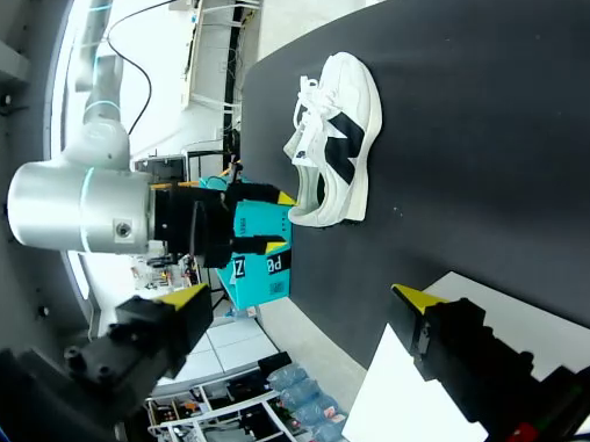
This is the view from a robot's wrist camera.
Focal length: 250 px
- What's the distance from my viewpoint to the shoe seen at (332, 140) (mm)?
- 329mm
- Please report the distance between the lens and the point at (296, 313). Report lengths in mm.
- 2342mm
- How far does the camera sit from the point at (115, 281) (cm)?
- 297.1cm
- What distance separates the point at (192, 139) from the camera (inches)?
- 115.9in
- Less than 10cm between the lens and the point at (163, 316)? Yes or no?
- Yes
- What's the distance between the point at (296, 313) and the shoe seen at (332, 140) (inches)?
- 89.4in
